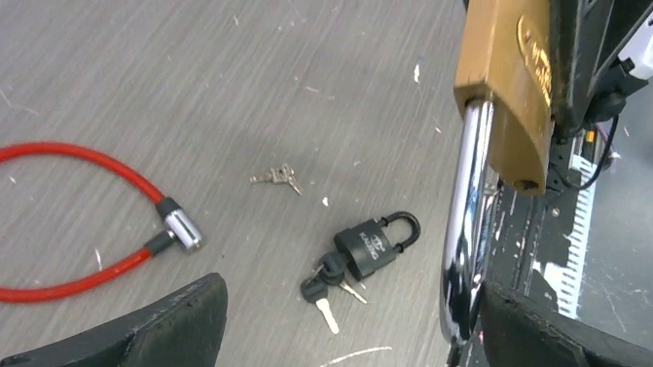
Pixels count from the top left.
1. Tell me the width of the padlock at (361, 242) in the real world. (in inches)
Approx. 2.0 inches
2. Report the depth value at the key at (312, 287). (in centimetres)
Approx. 44.6 centimetres
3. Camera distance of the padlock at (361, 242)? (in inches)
Approx. 17.7 inches
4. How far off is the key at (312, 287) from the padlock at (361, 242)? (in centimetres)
Approx. 7.0 centimetres
